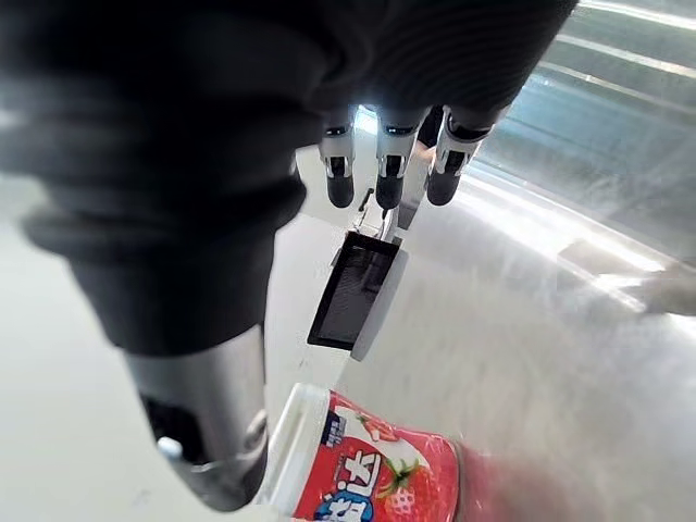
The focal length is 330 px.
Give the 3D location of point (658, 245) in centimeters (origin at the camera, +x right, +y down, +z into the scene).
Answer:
(18.0, -1.6, 18.4)

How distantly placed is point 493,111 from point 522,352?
18.7 centimetres

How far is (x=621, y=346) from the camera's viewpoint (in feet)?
0.591

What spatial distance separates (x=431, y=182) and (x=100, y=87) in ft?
0.526

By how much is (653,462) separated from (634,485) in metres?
0.014

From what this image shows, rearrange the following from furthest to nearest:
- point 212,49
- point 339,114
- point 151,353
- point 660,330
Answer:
point 660,330
point 339,114
point 151,353
point 212,49

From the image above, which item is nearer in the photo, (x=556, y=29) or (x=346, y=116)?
(x=556, y=29)

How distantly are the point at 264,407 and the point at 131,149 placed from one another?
64 mm

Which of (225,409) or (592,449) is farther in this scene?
(592,449)

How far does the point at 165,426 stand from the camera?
7.1 cm

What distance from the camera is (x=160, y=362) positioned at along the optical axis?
63 mm

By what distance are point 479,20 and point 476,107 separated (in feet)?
0.086

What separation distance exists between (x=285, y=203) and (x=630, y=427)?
0.205m

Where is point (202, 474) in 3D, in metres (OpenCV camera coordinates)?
(-0.032, 0.047, 0.076)

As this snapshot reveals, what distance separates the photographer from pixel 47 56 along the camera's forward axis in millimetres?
38

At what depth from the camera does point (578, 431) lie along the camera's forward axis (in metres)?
0.181

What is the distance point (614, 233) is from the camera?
8.06 inches

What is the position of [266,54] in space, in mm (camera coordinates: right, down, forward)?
(-10, -30, 45)

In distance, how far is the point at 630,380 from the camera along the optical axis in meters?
0.170

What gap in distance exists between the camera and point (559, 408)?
0.640 feet

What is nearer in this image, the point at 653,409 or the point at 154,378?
the point at 154,378

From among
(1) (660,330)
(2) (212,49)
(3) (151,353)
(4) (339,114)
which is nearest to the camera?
(2) (212,49)

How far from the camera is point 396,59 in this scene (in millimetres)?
68
